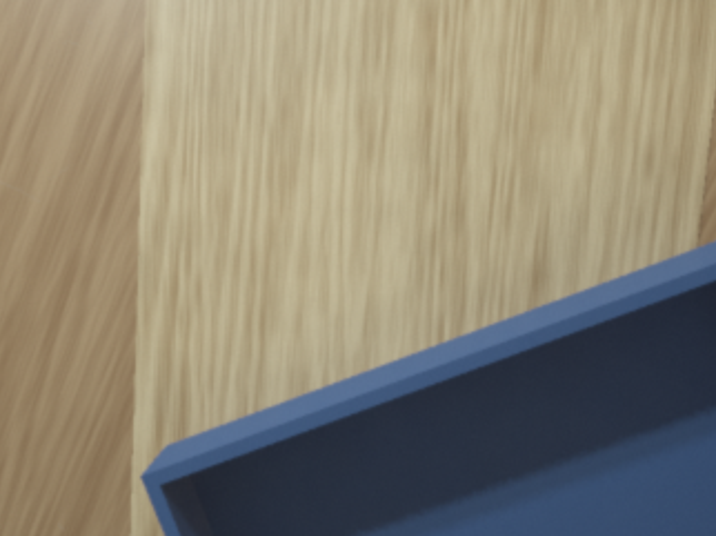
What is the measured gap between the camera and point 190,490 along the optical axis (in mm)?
233

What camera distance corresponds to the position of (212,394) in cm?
24.5

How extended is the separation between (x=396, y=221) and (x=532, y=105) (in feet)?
0.241

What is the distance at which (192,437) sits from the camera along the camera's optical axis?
241mm

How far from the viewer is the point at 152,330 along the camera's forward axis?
24.4cm

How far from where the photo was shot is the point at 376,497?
248 millimetres

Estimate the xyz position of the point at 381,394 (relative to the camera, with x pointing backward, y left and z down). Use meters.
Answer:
(-0.211, -0.008, 0.048)

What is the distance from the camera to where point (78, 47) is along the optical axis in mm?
248

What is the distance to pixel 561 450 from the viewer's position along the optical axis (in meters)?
0.258

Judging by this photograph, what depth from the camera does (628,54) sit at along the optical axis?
0.270 m

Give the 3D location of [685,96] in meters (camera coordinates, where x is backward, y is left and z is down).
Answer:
(-0.272, -0.133, -0.068)
